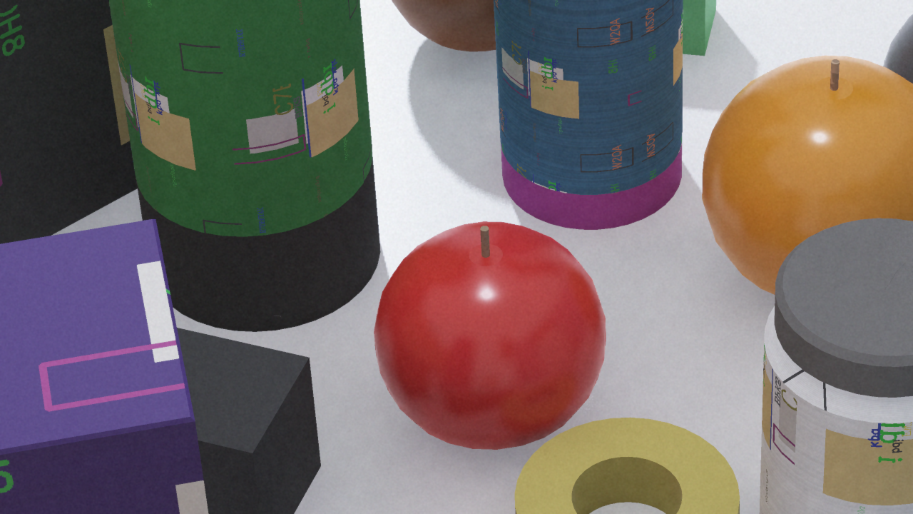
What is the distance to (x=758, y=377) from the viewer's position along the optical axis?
0.93 meters

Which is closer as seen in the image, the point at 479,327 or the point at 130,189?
the point at 479,327

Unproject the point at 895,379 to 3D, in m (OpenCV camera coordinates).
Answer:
(0.115, 0.032, 0.789)

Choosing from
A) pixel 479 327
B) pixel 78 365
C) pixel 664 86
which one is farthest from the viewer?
pixel 664 86

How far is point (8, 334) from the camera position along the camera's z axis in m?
0.65

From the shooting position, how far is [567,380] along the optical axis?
0.88 m

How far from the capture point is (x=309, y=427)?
89.5cm

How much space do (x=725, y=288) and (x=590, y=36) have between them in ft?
0.31

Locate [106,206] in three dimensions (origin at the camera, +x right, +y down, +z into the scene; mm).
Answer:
(-117, -17, 1009)

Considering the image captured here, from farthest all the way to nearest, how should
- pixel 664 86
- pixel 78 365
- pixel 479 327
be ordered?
pixel 664 86 → pixel 479 327 → pixel 78 365

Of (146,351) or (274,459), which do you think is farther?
(274,459)

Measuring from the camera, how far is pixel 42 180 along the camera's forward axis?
98.3 centimetres

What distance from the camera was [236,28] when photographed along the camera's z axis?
0.88 m

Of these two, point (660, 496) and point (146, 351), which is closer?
point (146, 351)

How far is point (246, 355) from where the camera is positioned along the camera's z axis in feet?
2.90

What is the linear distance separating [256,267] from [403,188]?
0.09 meters

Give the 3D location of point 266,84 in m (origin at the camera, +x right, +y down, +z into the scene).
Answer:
(-0.057, -0.051, 0.895)

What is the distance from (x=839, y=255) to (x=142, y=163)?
23.7 cm

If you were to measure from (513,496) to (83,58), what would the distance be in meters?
0.20

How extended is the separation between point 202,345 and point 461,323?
0.257 ft

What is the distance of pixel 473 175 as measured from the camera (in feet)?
3.32

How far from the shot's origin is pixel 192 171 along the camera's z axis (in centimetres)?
91.9

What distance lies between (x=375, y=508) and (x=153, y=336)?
256 millimetres
